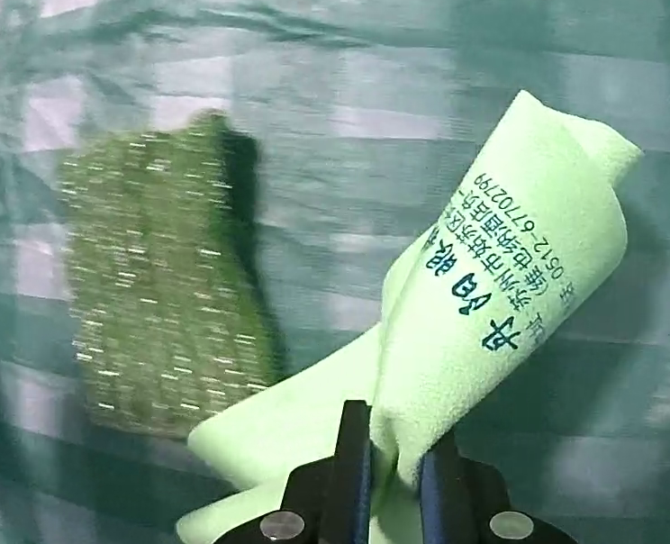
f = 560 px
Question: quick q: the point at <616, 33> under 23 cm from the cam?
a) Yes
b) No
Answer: a

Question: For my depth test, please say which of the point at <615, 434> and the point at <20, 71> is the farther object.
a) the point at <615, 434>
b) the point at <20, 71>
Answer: b

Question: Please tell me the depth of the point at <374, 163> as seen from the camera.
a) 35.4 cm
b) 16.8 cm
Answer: b

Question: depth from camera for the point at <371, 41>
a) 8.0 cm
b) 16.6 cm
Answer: b

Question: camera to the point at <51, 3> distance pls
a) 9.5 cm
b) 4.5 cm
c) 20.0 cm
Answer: c

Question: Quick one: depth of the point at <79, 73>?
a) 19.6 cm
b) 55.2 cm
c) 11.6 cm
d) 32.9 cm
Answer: a

